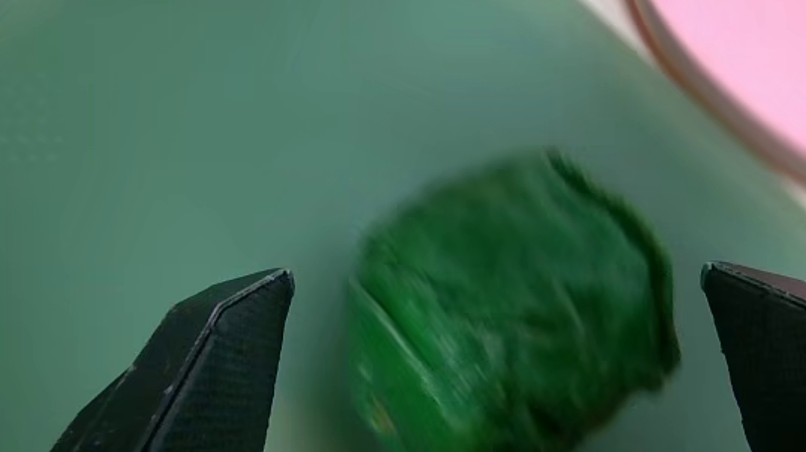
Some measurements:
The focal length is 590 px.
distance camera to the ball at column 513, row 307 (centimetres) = 9.6
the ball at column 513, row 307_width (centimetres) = 5.9
